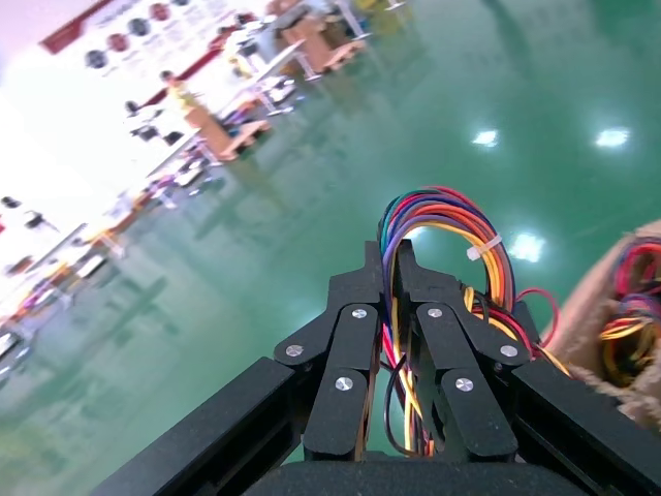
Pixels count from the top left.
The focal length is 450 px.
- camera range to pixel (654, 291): 0.461 metres
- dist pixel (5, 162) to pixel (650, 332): 6.292 metres
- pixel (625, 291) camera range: 0.487 metres
